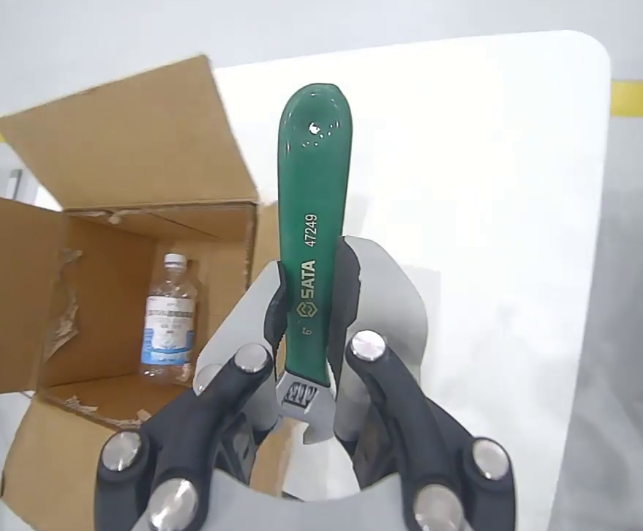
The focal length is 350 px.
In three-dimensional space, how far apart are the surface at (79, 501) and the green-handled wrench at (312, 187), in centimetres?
40.6
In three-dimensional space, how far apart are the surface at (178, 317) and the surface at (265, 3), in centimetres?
143.5
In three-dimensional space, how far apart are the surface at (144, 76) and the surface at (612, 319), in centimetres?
105.1
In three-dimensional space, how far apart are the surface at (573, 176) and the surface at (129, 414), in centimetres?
54.6
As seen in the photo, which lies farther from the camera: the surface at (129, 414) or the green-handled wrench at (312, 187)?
surface at (129, 414)
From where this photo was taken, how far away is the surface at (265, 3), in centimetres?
137.0
